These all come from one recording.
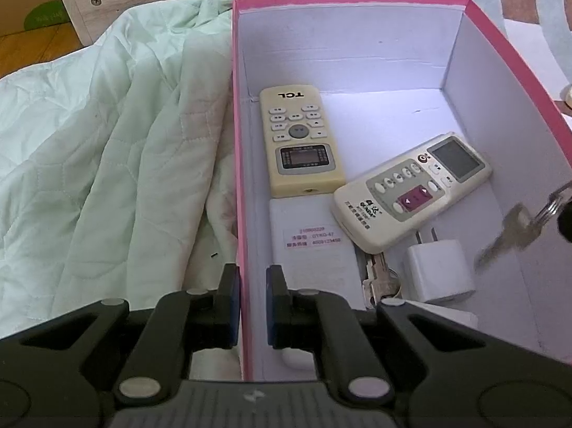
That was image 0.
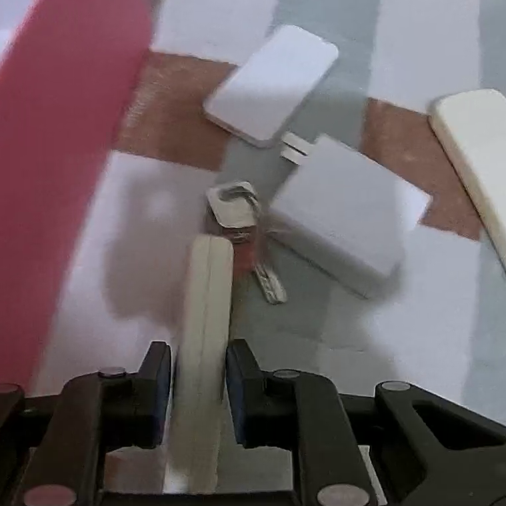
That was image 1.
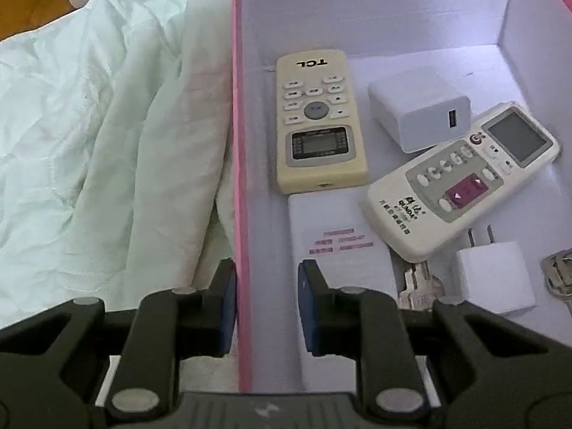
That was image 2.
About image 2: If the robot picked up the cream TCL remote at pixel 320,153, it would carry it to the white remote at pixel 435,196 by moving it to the right in the frame.
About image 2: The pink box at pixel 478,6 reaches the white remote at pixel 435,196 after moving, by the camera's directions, 2 inches left, 5 inches down and 2 inches back.
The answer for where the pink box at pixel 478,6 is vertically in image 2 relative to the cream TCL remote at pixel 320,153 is up.
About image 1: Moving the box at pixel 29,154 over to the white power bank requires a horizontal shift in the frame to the right.
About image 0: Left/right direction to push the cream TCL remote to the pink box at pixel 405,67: right.
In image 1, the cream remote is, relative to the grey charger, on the left.
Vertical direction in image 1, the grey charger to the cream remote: down.
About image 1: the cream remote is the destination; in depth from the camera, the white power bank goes closer
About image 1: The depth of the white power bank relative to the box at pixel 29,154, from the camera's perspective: farther.
